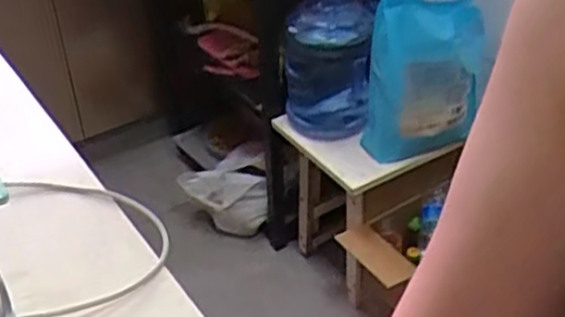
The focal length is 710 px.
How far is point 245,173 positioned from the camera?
1.992 metres

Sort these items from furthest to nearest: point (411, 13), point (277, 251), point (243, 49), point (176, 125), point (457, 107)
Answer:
point (176, 125), point (277, 251), point (243, 49), point (457, 107), point (411, 13)

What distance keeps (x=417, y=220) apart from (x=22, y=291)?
1061mm

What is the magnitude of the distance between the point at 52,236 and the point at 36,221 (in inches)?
1.44

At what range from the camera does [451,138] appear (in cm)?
157.3

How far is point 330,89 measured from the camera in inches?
61.06

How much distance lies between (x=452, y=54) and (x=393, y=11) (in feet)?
0.584

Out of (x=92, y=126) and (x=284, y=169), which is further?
(x=92, y=126)

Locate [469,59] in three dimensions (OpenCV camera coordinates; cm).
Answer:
(38.2, -20.2, 146.0)

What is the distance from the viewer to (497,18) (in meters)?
1.461

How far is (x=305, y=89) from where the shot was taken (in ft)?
5.133

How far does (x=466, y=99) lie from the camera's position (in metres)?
1.496

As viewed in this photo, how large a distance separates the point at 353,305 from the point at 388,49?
0.700 metres

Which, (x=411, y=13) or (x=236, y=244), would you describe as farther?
(x=236, y=244)

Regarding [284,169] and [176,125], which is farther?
[176,125]

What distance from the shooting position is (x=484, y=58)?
1474 millimetres

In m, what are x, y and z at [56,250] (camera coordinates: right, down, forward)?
(-0.268, 0.110, 0.846)

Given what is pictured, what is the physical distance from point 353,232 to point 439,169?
0.846 ft

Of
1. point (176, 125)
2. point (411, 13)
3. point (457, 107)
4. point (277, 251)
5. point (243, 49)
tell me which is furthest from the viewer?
point (176, 125)

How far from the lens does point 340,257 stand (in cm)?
195.7

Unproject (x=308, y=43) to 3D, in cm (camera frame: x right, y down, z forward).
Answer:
(5.5, -24.4, 151.7)

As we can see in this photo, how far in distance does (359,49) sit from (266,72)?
0.267 meters

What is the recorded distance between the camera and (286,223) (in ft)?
6.426
